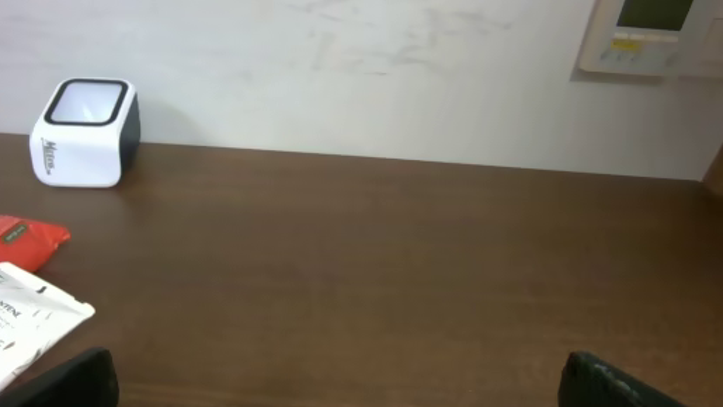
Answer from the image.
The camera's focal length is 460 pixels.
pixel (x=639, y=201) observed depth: 61cm
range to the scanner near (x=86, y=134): 46cm
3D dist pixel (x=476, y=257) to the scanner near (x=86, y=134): 42cm
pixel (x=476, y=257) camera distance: 45cm
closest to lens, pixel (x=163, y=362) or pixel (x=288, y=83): pixel (x=163, y=362)
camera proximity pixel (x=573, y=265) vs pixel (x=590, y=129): pixel (x=573, y=265)
